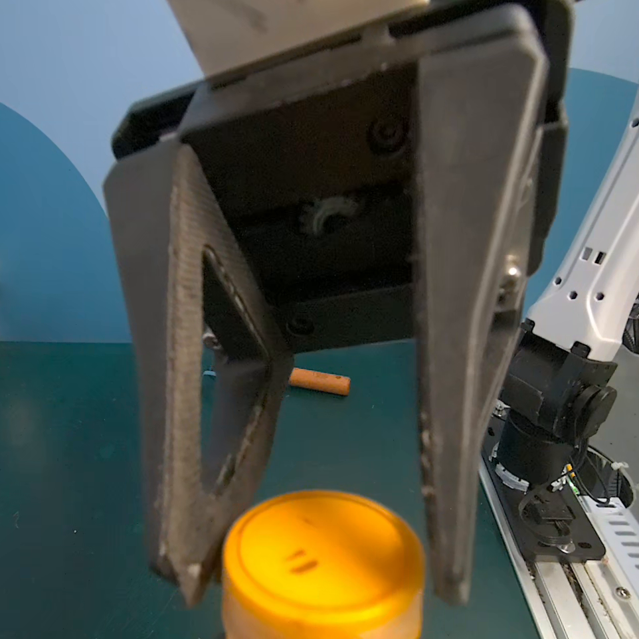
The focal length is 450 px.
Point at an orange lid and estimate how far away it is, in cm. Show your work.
Location: (324, 558)
Edge pixels: (225, 588), (422, 591)
Size in pixels = sqrt((422 - 225)^2 + (591 - 588)^2) = 197 px
Real size ≈ 2.9 cm
Depth = focal length * real size / size in pixels = 450 * 2.9 / 197 = 6.6 cm
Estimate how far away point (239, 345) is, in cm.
11.4
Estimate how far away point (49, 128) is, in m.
0.556
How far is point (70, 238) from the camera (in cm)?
62.3
